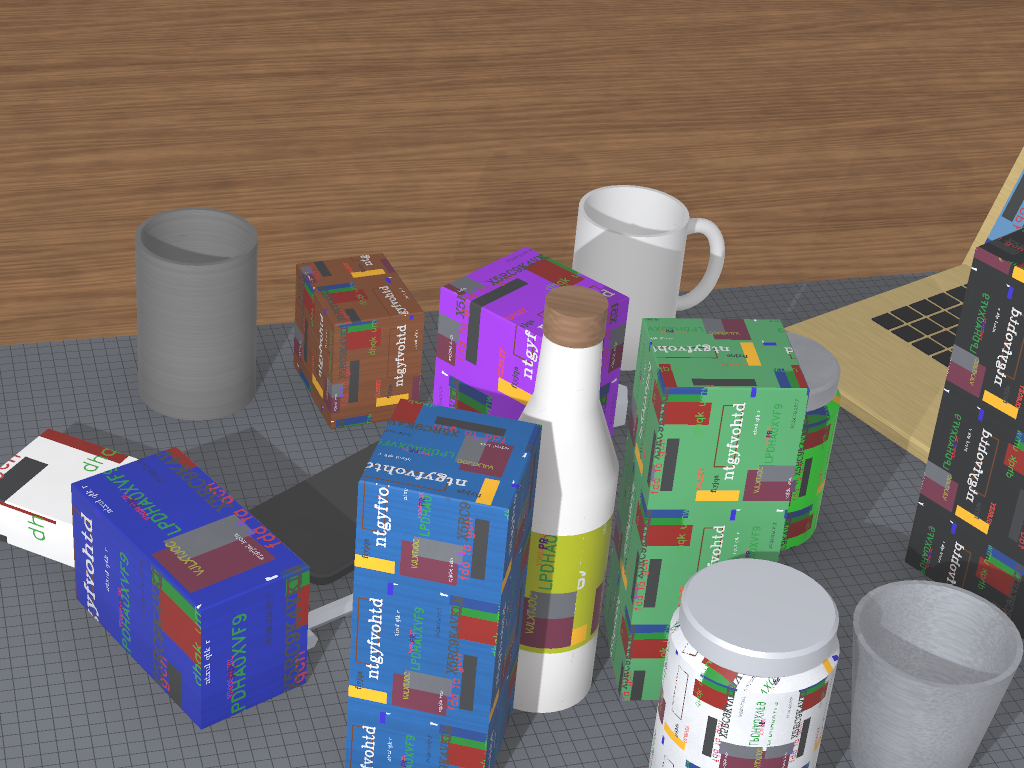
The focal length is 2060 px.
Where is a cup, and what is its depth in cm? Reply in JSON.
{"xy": [932, 651], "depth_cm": 106.9}
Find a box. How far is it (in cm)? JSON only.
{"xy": [439, 587], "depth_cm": 94.9}
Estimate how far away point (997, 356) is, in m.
1.11
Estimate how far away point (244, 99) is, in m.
3.42
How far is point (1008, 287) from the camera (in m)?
1.09
